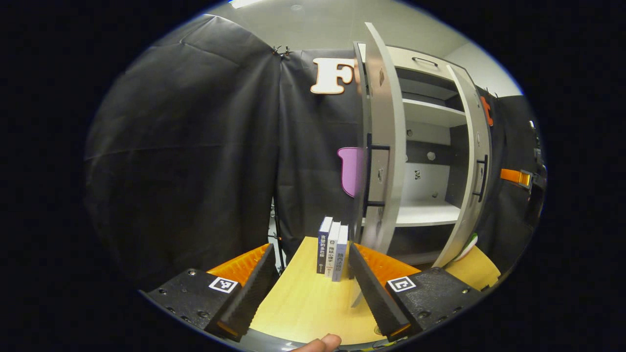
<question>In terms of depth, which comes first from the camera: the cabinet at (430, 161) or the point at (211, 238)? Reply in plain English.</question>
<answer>Checking the cabinet at (430, 161) against the point at (211, 238), the one with less depth is the point at (211, 238).</answer>
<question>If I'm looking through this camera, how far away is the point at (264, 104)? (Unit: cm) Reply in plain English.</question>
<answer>Seen from the camera, the point at (264, 104) lies at a depth of 63.1 cm.</answer>
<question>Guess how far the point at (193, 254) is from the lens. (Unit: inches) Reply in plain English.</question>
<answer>The point at (193, 254) has a depth from the camera of 12.7 in.</answer>
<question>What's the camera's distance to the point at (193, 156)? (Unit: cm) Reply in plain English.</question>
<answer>In this image, the depth of the point at (193, 156) is roughly 34.8 cm.</answer>
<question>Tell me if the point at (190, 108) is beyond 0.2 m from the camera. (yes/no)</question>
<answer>yes</answer>
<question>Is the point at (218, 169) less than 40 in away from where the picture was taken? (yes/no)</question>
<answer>yes</answer>
